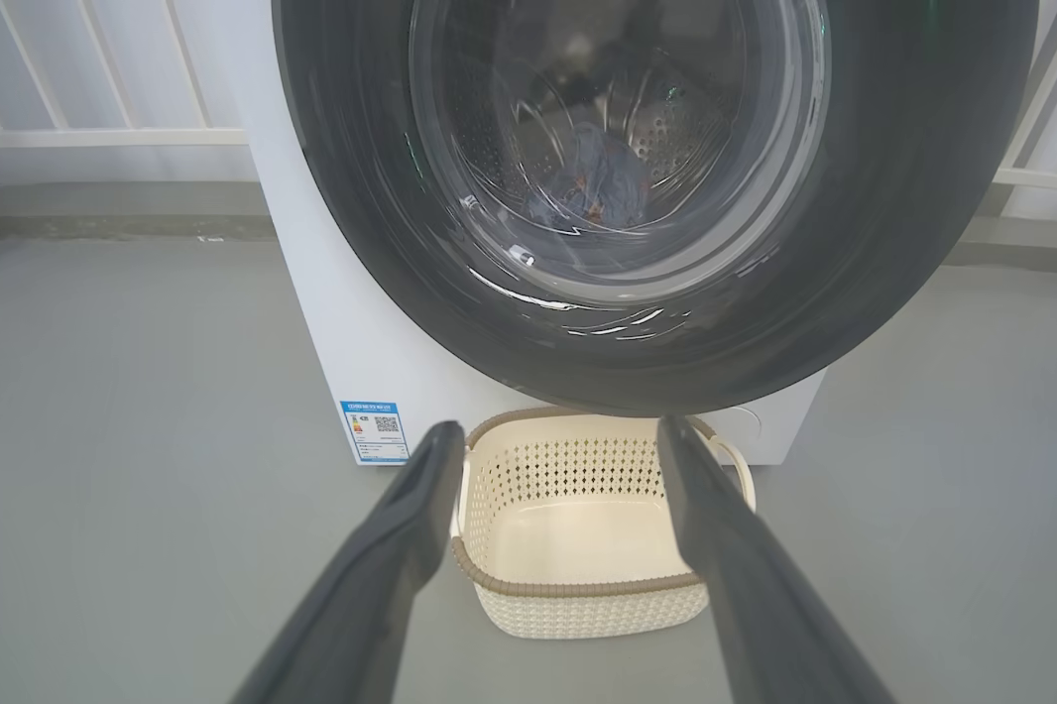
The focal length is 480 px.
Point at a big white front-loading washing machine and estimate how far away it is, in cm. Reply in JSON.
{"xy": [567, 274], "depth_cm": 44.8}
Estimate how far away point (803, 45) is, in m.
0.351
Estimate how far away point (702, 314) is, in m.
0.422
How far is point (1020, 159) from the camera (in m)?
1.183
